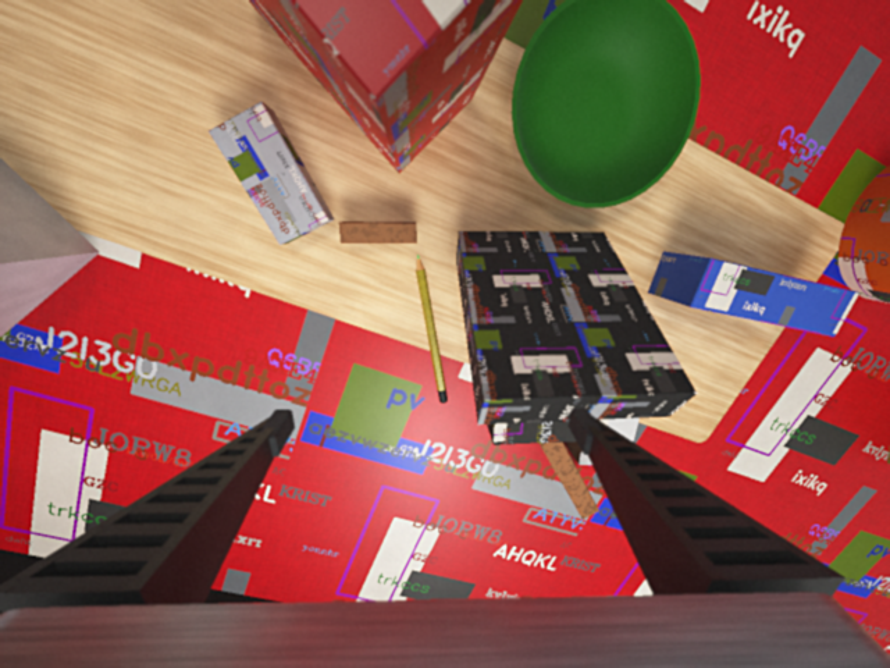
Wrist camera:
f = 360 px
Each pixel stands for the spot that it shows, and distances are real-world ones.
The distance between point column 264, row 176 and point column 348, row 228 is 5.7 centimetres.
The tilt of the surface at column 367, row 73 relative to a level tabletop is 1 degree.
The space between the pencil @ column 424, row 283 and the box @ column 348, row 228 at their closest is 0.9 centimetres.
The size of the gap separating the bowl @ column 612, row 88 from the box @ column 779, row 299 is 5.7 centimetres.
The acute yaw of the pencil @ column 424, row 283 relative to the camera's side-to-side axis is 81 degrees.
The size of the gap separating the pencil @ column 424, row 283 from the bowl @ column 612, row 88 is 9.1 centimetres.
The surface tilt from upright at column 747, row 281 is 90 degrees.
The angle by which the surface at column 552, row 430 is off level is 0 degrees.
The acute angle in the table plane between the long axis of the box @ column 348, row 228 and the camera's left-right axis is 1 degree.
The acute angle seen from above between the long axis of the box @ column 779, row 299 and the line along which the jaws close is 11 degrees.
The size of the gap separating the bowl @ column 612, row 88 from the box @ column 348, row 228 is 7.6 centimetres.
